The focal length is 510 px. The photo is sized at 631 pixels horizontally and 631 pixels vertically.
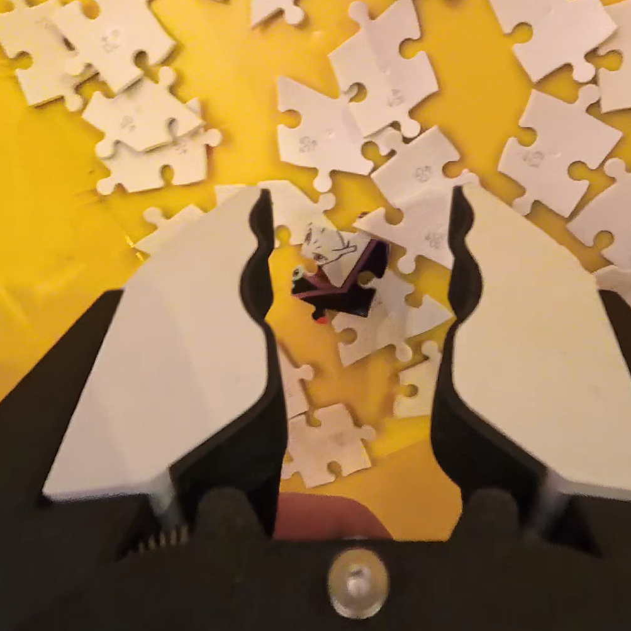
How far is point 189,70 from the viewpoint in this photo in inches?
5.94

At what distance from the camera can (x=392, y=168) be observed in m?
0.146

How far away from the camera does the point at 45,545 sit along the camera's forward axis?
0.209 feet

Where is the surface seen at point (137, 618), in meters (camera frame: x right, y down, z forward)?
(-0.016, 0.027, 0.054)

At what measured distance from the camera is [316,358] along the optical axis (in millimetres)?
181

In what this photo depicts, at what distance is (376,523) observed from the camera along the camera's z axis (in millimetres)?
187

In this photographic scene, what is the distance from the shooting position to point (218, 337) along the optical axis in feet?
0.277

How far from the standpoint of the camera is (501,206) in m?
0.108

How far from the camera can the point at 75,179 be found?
0.555ft

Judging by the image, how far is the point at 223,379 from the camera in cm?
7.8
